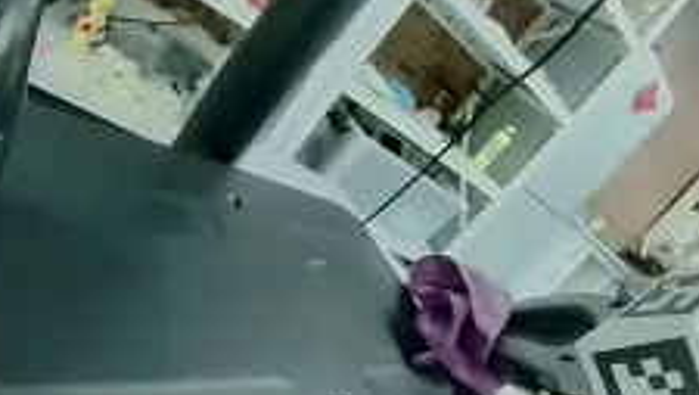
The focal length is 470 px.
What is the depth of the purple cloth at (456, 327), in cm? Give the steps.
Real size ≈ 6.0 cm
Opposite edges: (413, 323), (500, 331)
Size in pixels = sqrt((500 - 413)^2 + (331 - 323)^2) = 87 px
Depth = focal length * real size / size in pixels = 470 * 6.0 / 87 = 32.4 cm
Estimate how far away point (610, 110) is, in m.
1.897
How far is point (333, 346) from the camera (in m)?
0.240
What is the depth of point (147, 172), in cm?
23.7
